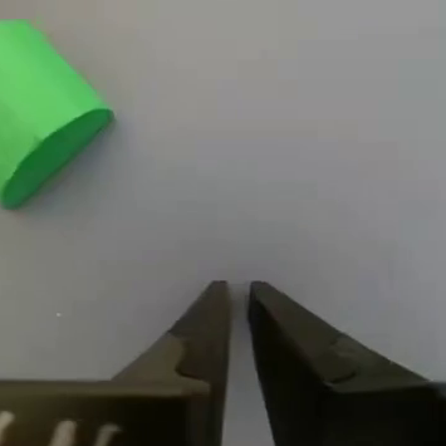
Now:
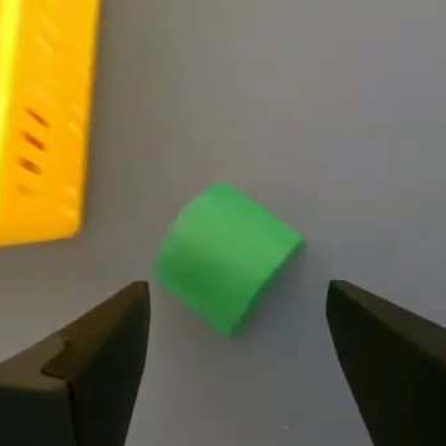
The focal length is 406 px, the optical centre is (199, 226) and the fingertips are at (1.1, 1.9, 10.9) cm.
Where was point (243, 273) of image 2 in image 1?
[18, 123]
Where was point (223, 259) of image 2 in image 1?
out of view
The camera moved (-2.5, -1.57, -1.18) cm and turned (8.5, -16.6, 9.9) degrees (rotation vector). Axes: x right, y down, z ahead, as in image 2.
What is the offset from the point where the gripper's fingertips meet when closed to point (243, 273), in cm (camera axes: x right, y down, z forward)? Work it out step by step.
Match in image 1: (18, 123)
Lens distortion: small
Without the rotation = (18, 123) rotated by (-8.5, 16.6, -9.9) degrees = (140, 211)
Parallax in x = 140 - 243 = -103 px
Pixels from centre = 140 - 199 = -59 px
Depth = (focal length * move right - pixels from centre * move ahead) / parallax = (406 * (-2.5) - (-59) * (-1.18)) / (-103) = (-1015 - 69.62) / (-103) = -1084.62 / (-103) = 10.5 cm
Right of the camera = (x - centre x) * depth / focal length = (243 - 199) * 10.5 / 406 = 1.1 cm
Down from the camera = (y - centre y) * depth / focal length = (273 - 226) * 10.5 / 406 = 1.2 cm
From the fingertips = (right, down, depth) - fingertips = (1.1, 1.2, 10.5) - (1.1, 1.9, 10.9) = (0.0, -0.7, -0.4) cm
Between the fingers? yes
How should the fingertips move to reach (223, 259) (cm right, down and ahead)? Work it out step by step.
Match in image 1: out of view, so can't triangulate
Depth ≈ 10.6 cm
Right of the camera = (x - centre x) * depth / focal length = (223 - 199) * 10.6 / 406 = 0.6 cm
Down from the camera = (y - centre y) * depth / focal length = (259 - 226) * 10.6 / 406 = 0.9 cm
From the fingertips = (right, down, depth) - fingertips = (0.6, 0.9, 10.6) - (1.1, 1.9, 10.9) = (-0.5, -1.0, -0.3) cm
Between the fingers? maybe
